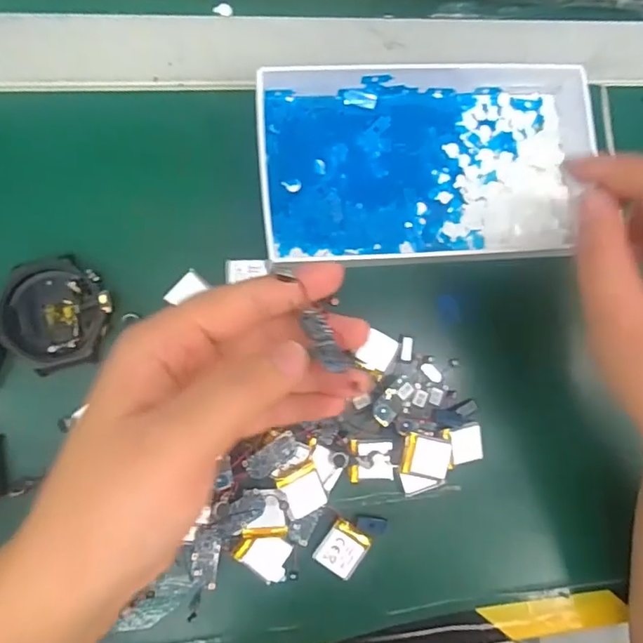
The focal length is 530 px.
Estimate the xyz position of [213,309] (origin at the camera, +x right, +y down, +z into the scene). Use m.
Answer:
(-0.038, -0.004, 0.188)

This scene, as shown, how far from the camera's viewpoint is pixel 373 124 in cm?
28.6

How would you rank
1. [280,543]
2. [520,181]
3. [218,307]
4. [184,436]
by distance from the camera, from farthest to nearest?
1. [520,181]
2. [280,543]
3. [218,307]
4. [184,436]

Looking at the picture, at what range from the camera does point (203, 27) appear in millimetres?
284

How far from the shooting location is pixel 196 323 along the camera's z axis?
184 mm

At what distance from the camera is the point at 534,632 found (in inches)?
10.79

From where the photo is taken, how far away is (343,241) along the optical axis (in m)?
0.28

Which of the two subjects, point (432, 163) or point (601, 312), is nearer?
point (601, 312)

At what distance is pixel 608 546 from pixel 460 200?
20.0 centimetres

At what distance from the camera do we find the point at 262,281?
0.644 feet

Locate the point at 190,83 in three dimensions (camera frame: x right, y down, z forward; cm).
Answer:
(-6.9, -12.5, 27.9)

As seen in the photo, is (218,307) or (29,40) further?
(29,40)

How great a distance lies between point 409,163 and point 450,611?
23.7 centimetres

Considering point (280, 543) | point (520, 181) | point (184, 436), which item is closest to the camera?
point (184, 436)

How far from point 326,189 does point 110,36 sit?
0.448ft

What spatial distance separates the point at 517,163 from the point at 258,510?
22.8 cm

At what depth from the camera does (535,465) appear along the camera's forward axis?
0.31m

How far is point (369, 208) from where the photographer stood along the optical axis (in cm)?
28.4

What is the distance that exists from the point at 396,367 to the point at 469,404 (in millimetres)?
43

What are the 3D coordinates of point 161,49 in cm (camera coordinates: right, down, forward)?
(-8.4, -14.3, 27.7)

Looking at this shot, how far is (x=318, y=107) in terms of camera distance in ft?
0.93

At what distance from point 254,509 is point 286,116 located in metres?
0.20
